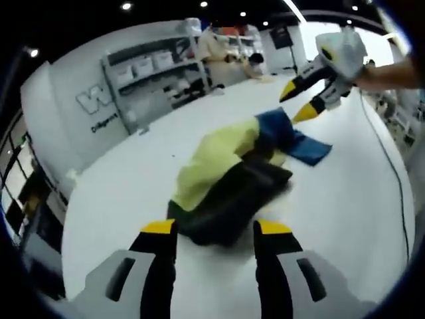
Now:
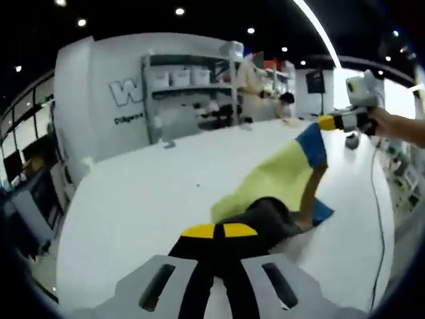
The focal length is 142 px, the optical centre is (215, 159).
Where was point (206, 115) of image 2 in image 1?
[178, 95]
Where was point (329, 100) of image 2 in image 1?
[299, 53]
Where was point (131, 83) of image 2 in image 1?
[97, 88]
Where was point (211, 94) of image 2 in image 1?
[178, 73]
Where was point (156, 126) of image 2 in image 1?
[131, 121]
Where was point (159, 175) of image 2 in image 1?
[137, 160]
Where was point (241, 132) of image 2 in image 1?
[213, 98]
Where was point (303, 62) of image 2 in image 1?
[265, 23]
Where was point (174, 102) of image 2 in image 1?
[144, 92]
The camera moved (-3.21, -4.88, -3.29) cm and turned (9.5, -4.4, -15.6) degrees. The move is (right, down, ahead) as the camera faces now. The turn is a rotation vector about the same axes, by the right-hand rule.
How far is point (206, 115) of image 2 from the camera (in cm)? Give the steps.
Same point in image 1: (178, 95)
Lens distortion: too large to triangulate
Depth by eye ≈ 238.6 cm
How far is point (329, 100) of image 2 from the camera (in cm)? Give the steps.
Same point in image 1: (299, 53)
Lens distortion: too large to triangulate
Depth by eye ≈ 332.4 cm
